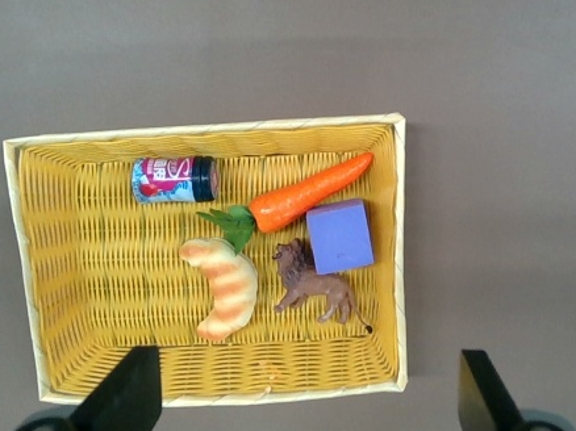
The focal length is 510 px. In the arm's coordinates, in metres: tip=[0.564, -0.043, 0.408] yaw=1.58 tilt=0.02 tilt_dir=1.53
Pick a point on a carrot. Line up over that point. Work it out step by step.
Carrot: at (280, 206)
Where the gripper would land: (327, 190)
Offset right in the picture ~ -0.048 m
Offset up in the picture ~ -0.015 m
Picture right, in the arm's axes = (cos(yaw), sin(yaw)) = (cos(1.58), sin(1.58)) = (-0.009, 1.000)
Picture up, in the arm's axes = (-sin(yaw), cos(yaw)) = (-1.000, -0.009)
Move = offset right * picture right + offset up * picture up = -0.048 * (-0.009, 1.000) + (-0.015) * (-1.000, -0.009) = (0.015, -0.048) m
New position = tip + move = (0.564, -0.043) + (0.015, -0.048) = (0.579, -0.091) m
Distance to move = sqrt(0.015**2 + (-0.048)**2) = 0.050 m
Lined up already (within 0.02 m)? 0.050 >= 0.02, so no
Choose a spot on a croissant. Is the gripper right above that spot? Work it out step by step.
Croissant: at (230, 272)
Where the gripper would land: (327, 190)
Offset right in the picture ~ -0.103 m
Offset up in the picture ~ -0.084 m
Picture right, in the arm's axes = (cos(yaw), sin(yaw)) = (cos(1.58), sin(1.58)) = (-0.009, 1.000)
Picture up, in the arm's axes = (-sin(yaw), cos(yaw)) = (-1.000, -0.009)
Move = offset right * picture right + offset up * picture up = -0.103 * (-0.009, 1.000) + (-0.084) * (-1.000, -0.009) = (0.085, -0.102) m
New position = tip + move = (0.564, -0.043) + (0.085, -0.102) = (0.649, -0.145) m
Distance to move = sqrt(0.085**2 + (-0.102)**2) = 0.133 m
Lined up (within 0.02 m)? 0.133 >= 0.02, so no
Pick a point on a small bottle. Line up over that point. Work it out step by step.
Small bottle: at (190, 179)
Where the gripper would land: (327, 190)
Offset right in the picture ~ -0.137 m
Offset up in the picture ~ 0.017 m
Picture right, in the arm's axes = (cos(yaw), sin(yaw)) = (cos(1.58), sin(1.58)) = (-0.009, 1.000)
Picture up, in the arm's axes = (-sin(yaw), cos(yaw)) = (-1.000, -0.009)
Move = offset right * picture right + offset up * picture up = -0.137 * (-0.009, 1.000) + 0.017 * (-1.000, -0.009) = (-0.016, -0.137) m
New position = tip + move = (0.564, -0.043) + (-0.016, -0.137) = (0.548, -0.180) m
Distance to move = sqrt((-0.016)**2 + (-0.137)**2) = 0.138 m
Lined up already (within 0.02 m)? 0.138 >= 0.02, so no
